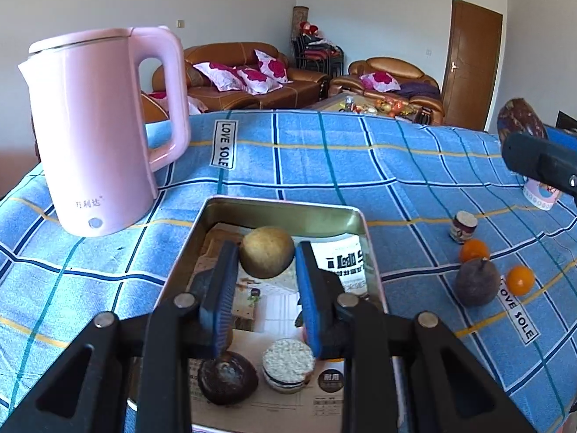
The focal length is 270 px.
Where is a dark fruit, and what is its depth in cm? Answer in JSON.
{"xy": [228, 379], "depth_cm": 12.6}
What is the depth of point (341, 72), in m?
3.936
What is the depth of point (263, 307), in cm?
20.0
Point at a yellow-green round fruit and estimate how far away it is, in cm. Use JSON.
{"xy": [267, 246], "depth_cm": 11.7}
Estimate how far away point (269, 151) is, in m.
0.390
